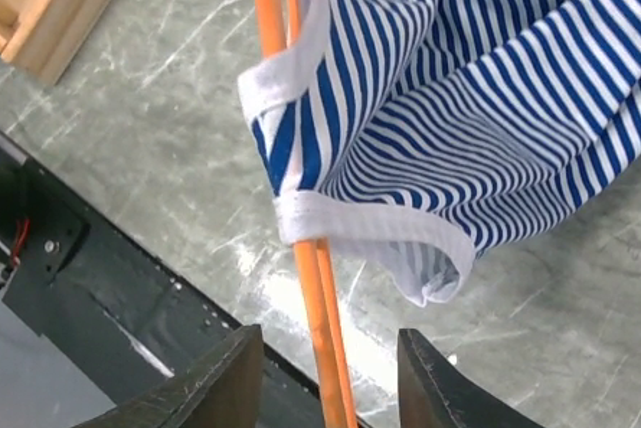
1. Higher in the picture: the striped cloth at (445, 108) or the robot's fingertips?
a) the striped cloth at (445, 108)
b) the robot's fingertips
a)
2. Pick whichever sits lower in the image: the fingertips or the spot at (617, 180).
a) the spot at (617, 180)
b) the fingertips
b)
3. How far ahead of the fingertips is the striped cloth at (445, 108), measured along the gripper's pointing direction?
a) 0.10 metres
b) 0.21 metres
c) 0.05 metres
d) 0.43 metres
b)
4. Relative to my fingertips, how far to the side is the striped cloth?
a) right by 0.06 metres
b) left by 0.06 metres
a)
